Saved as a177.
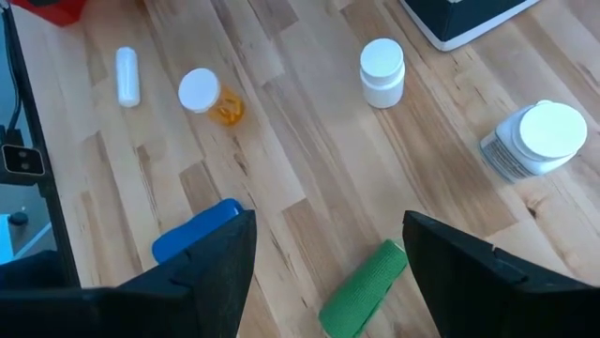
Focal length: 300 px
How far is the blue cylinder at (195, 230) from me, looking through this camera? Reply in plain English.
Maybe 33.0 cm.

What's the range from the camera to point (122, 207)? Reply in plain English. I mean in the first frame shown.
39.3 cm, roughly.

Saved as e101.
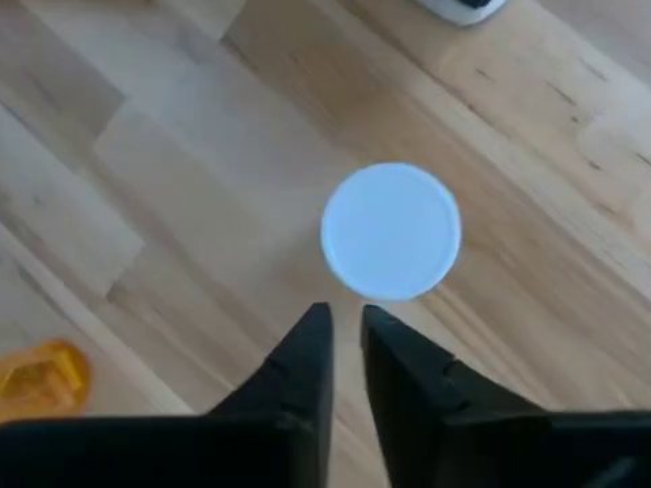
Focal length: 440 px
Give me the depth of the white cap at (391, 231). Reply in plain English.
It's roughly 11.3 cm from the lens.

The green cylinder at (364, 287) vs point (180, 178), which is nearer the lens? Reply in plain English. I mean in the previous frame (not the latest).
The green cylinder at (364, 287).

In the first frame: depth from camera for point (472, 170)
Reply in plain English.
The camera is 29.3 cm from point (472, 170).

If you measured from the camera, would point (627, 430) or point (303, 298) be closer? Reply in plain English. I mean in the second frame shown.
Point (627, 430).

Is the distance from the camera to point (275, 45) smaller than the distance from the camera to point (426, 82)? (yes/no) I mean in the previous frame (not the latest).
No.

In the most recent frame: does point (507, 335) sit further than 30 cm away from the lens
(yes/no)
No.

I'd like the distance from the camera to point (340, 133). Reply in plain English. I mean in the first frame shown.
The camera is 33.3 cm from point (340, 133).

